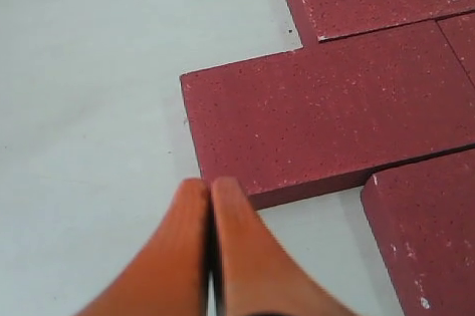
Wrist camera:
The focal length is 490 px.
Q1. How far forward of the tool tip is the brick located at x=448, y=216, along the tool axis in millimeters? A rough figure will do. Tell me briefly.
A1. Around 206mm forward.

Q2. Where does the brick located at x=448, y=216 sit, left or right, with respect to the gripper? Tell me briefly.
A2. right

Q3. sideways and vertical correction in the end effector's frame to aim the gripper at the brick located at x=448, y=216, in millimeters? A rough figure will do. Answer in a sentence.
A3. It's 176mm right and 144mm down.

